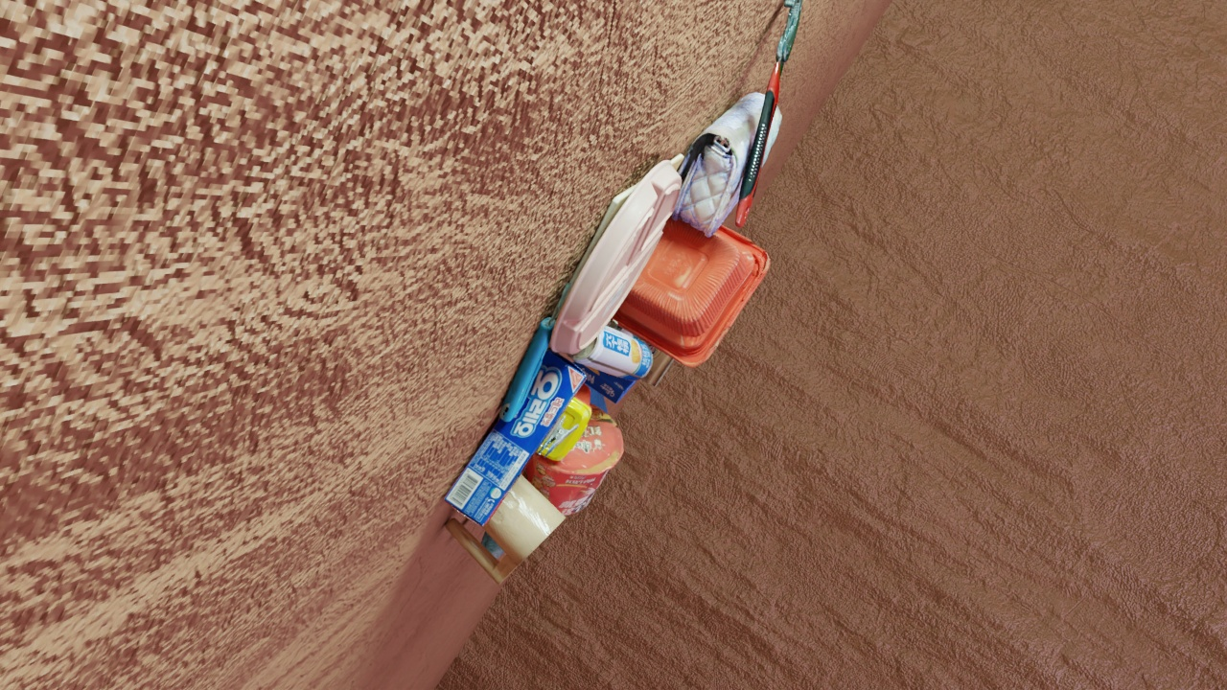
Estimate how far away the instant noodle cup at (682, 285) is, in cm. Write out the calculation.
Edges: (731, 229), (656, 348)
Real span ≈ 17.7 cm
Apparent span = sqrt((731 - 656)^2 + (348 - 229)^2) = 141 px
Focal length ≈ 880 px
Distance from the camera = focal length * real span / apparent span = 880 * 17.7 / 141 = 110.5 cm
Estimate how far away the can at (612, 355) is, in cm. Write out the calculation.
Edges: (574, 354), (646, 375)
Real span ≈ 9.1 cm
Apparent span = sqrt((646 - 574)^2 + (375 - 354)^2) = 75 px
Distance from the camera = focal length * real span / apparent span = 880 * 9.1 / 75 = 106.8 cm
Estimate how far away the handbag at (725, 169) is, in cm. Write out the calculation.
Edges: (763, 93), (684, 221)
Real span ≈ 18.7 cm
Apparent span = sqrt((763 - 684)^2 + (221 - 93)^2) = 150 px
Distance from the camera = focal length * real span / apparent span = 880 * 18.7 / 150 = 109.7 cm
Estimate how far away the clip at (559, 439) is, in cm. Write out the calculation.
Edges: (576, 420), (547, 457)
Real span ≈ 5.4 cm
Apparent span = sqrt((576 - 547)^2 + (457 - 420)^2) = 47 px
Distance from the camera = focal length * real span / apparent span = 880 * 5.4 / 47 = 101.1 cm
